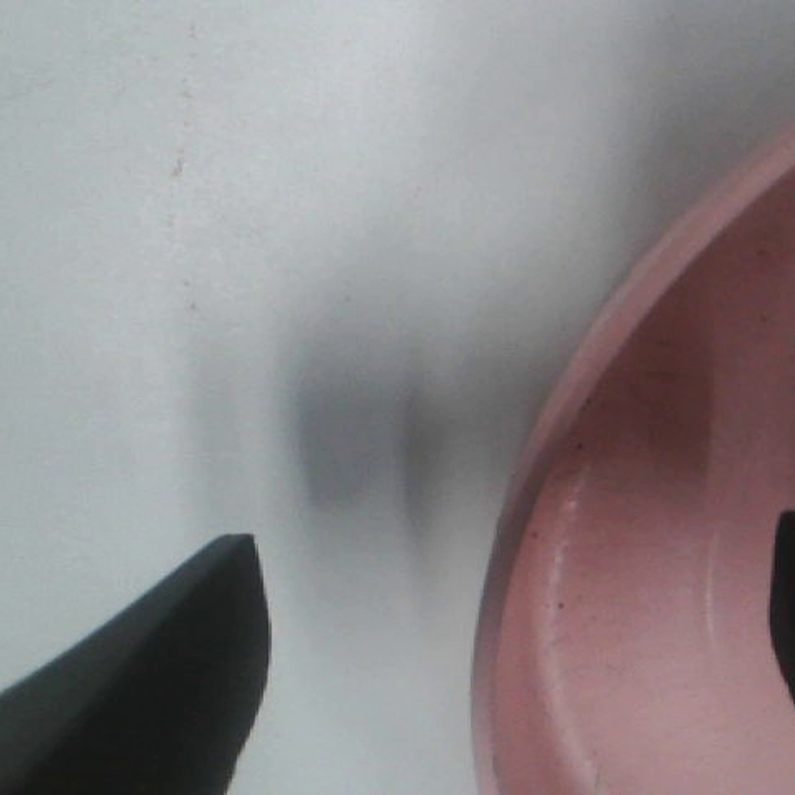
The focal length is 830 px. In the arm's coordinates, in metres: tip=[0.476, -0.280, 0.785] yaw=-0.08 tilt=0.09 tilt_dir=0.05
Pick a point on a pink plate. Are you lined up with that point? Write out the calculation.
Pink plate: pixel (784, 360)
Where the gripper would land: (487, 493)
Gap right in the image ≈ 0.049 m
Gap up in the image ≈ 0.026 m
Image right, in the arm's axes = (cos(yaw), sin(yaw)) = (cos(-0.08), sin(-0.08)) = (0.997, -0.080)
Image up, in the arm's axes = (-sin(yaw), cos(yaw)) = (0.080, 0.997)
Move = gap right × image right + gap up × image up = 0.049 × (0.997, -0.080) + 0.026 × (0.080, 0.997) = (0.051, 0.022) m
Target = tip + move = (0.476, -0.280) + (0.051, 0.022) = (0.527, -0.258) m
Length of the move = √(0.051² + 0.022²) = 0.056 m
Lined up (within 0.02 m)? 0.056 ≥ 0.02, so no
